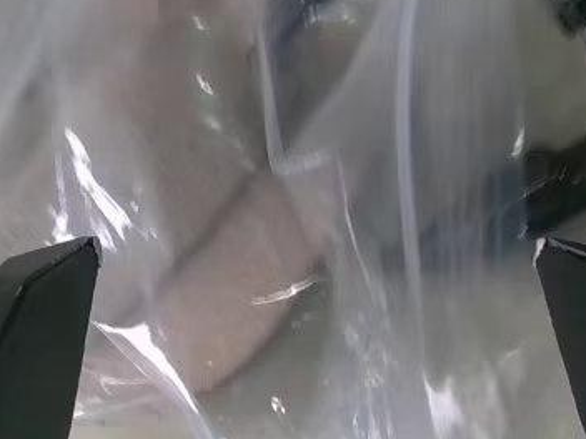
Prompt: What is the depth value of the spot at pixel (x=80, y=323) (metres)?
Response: The camera is 0.09 metres from the spot at pixel (x=80, y=323).

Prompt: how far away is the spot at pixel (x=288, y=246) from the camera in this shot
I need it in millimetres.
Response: It's roughly 157 millimetres from the lens.

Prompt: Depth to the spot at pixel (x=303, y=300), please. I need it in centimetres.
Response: 16 centimetres, roughly.

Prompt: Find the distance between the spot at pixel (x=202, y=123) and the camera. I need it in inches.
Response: Estimated at 6 inches.

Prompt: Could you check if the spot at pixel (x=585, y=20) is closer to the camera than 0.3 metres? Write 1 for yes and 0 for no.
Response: 1

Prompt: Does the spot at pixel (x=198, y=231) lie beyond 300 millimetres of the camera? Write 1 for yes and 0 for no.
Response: 0

